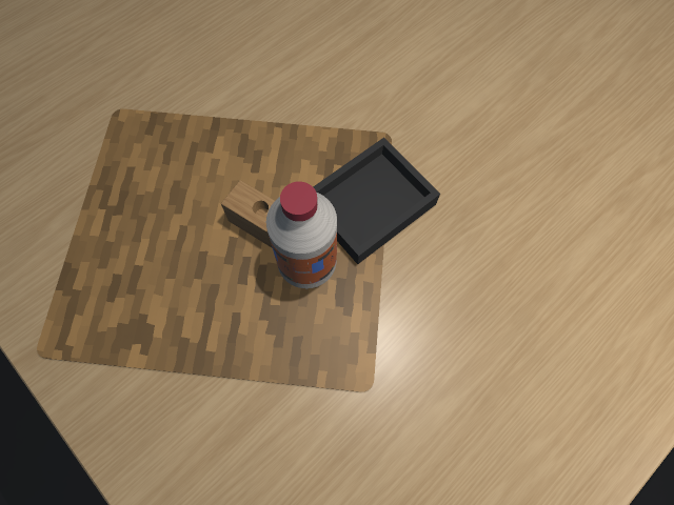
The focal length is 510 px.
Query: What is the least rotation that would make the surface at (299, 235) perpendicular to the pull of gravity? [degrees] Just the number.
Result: 57
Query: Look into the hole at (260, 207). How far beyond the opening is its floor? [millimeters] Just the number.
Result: 18
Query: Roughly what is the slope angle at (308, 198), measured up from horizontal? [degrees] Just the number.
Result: 0
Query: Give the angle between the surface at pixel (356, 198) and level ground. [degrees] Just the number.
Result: 0
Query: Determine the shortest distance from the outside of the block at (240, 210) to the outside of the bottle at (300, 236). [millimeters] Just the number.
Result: 5
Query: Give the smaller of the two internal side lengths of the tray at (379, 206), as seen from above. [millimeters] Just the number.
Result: 77
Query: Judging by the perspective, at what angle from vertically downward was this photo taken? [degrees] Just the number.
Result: 22
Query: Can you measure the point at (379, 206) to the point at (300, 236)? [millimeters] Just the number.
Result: 154
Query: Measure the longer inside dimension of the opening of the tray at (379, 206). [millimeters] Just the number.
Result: 98
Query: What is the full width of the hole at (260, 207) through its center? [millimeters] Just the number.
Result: 17
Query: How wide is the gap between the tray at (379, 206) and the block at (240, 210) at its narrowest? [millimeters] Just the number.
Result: 27
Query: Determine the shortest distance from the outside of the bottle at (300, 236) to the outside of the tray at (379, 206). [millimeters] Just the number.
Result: 7
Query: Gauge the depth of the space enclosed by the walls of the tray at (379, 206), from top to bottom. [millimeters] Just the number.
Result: 18
